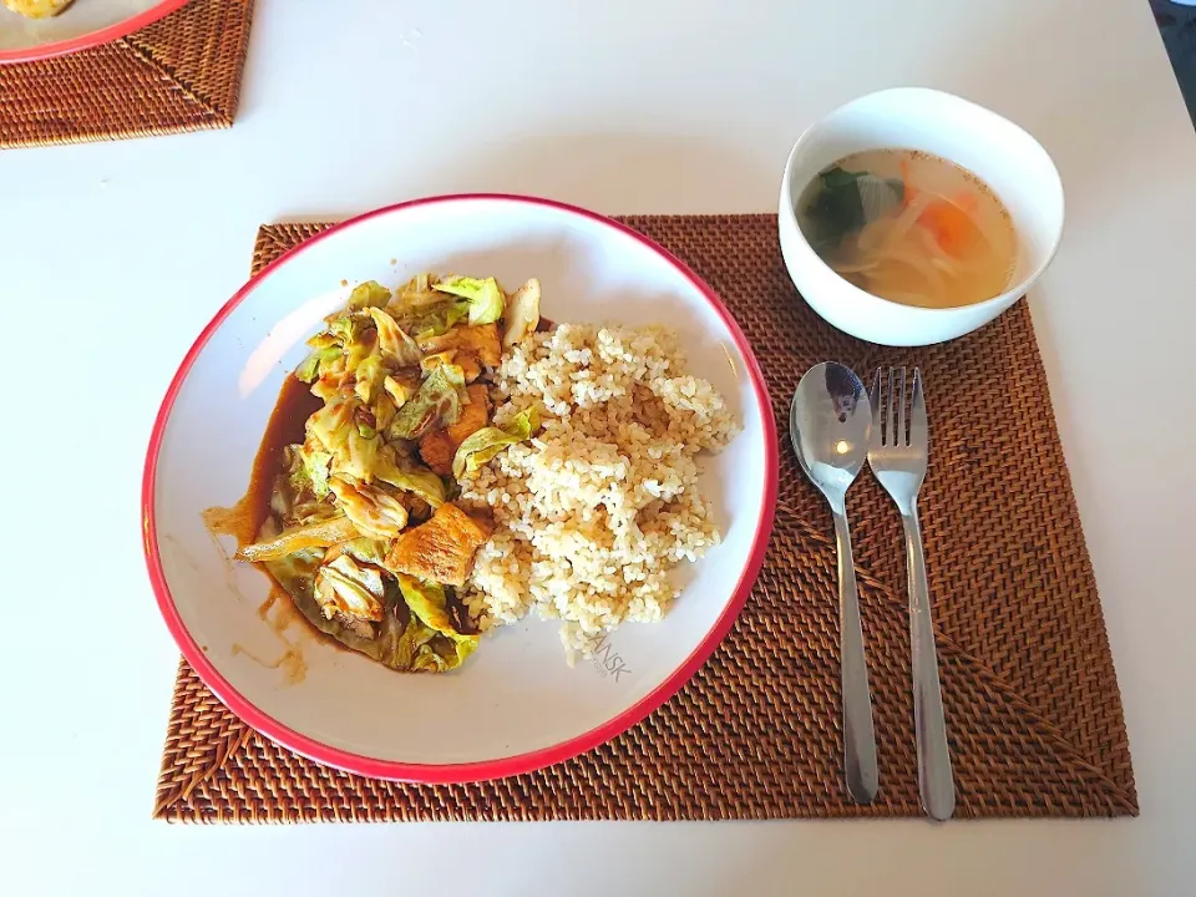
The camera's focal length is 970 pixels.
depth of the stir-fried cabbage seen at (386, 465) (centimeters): 41
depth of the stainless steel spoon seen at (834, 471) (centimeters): 42
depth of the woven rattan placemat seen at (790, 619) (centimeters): 40
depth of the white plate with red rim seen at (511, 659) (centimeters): 39
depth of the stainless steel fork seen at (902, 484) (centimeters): 42
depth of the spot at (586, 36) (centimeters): 55
